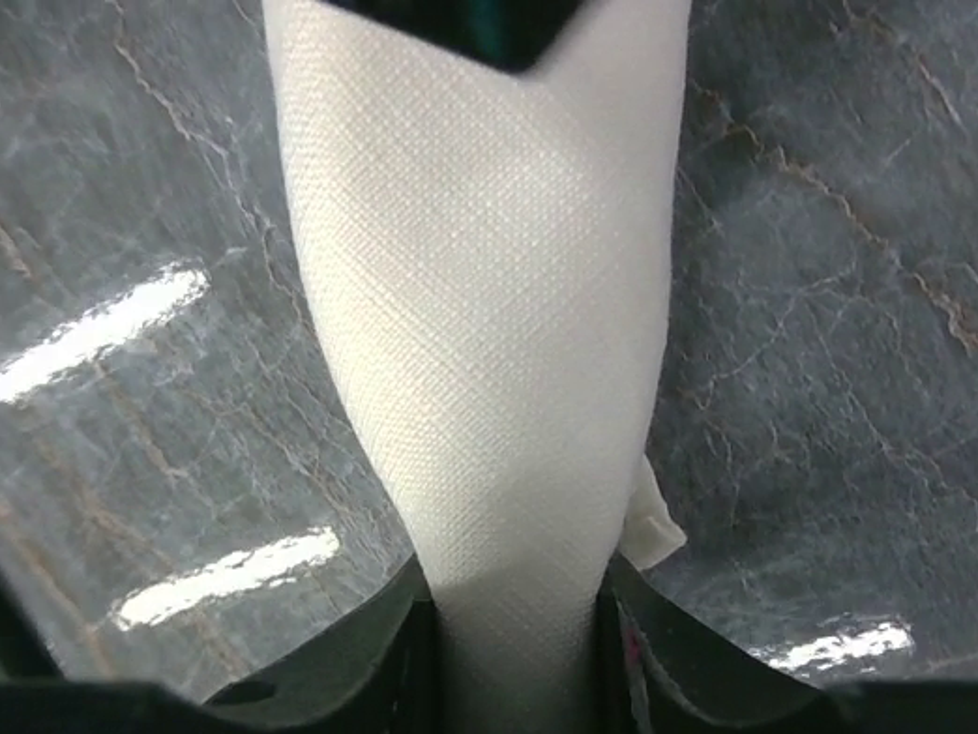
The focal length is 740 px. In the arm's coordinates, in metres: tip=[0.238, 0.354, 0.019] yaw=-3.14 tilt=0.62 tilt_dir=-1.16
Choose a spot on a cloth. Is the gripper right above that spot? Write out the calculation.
Cloth: pixel (480, 210)
Where the gripper would land: (519, 553)
Error right in the image ≈ 0.005 m, after correcting for the viewing angle (in raw pixels, the point is left of the landing spot)
Error up in the image ≈ 0.066 m
Image right, in the arm's axes = (cos(yaw), sin(yaw)) = (cos(-3.14), sin(-3.14)) = (-1.000, -0.002)
Image up, in the arm's axes = (-sin(yaw), cos(yaw)) = (0.002, -1.000)
Move = error right * image right + error up * image up = 0.005 * (-1.000, -0.002) + 0.066 * (0.002, -1.000) = (-0.005, -0.066) m
Target = tip + move = (0.238, 0.354) + (-0.005, -0.066) = (0.233, 0.288) m
Length of the move = sqrt((-0.005)^2 + (-0.066)^2) = 0.066 m
Lined up (within 0.02 m)? 0.066 >= 0.02, so no
